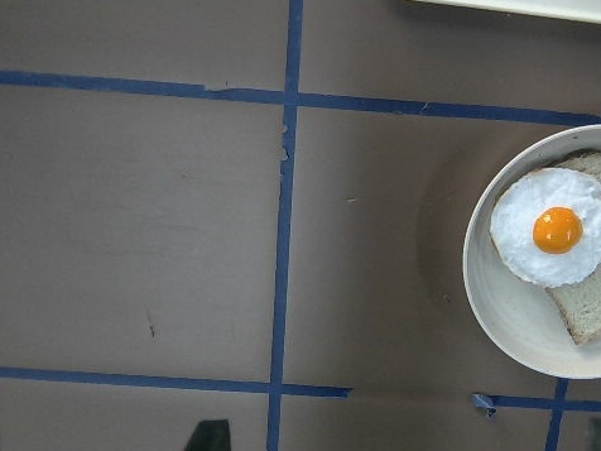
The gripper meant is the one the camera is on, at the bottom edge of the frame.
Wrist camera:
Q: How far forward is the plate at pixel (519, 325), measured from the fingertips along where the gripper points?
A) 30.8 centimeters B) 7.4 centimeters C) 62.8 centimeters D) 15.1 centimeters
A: A
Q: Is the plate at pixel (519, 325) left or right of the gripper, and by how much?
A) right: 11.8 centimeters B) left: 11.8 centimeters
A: A
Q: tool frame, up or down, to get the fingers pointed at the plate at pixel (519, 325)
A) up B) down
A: B
